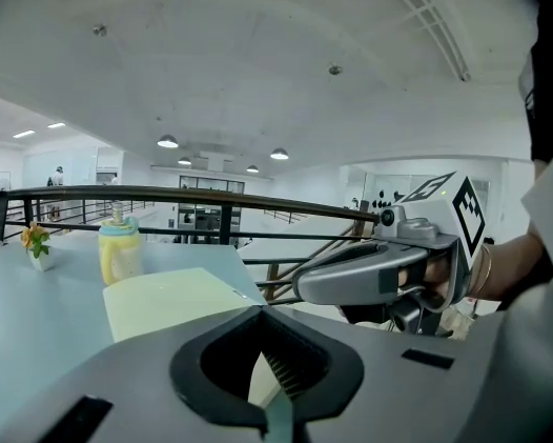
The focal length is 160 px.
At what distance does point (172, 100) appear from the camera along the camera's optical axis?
2.65 meters

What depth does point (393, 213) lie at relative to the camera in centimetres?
14.4

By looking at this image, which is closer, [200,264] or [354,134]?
[200,264]

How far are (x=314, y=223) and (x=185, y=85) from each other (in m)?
3.72

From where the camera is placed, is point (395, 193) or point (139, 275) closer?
point (139, 275)

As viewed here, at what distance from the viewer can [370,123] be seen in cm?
283.0

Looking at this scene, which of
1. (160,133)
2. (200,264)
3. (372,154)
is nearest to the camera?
(200,264)

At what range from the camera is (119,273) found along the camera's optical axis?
259mm

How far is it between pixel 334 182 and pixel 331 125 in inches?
60.45

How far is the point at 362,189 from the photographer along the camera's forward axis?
4639 mm

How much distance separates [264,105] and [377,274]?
3872 millimetres

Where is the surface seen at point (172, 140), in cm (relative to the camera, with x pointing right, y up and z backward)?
(-235.9, 192.8, -300.2)

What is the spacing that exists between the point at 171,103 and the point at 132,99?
37.11 inches

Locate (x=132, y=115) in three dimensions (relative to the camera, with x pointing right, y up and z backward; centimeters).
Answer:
(-338.3, 266.1, -251.3)

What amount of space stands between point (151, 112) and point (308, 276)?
503.5 centimetres

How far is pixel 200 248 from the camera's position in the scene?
25.87 inches

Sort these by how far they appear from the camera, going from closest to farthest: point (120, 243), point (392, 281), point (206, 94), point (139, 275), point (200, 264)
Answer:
point (392, 281) < point (120, 243) < point (139, 275) < point (200, 264) < point (206, 94)

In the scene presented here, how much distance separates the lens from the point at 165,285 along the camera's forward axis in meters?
0.29

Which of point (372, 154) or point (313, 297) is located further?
point (372, 154)

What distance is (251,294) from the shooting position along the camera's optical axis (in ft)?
1.35

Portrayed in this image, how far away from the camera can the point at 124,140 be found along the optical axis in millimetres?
2763

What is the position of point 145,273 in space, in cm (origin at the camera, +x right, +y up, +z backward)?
(-39.4, -15.7, -37.1)

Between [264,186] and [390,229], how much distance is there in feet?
21.79
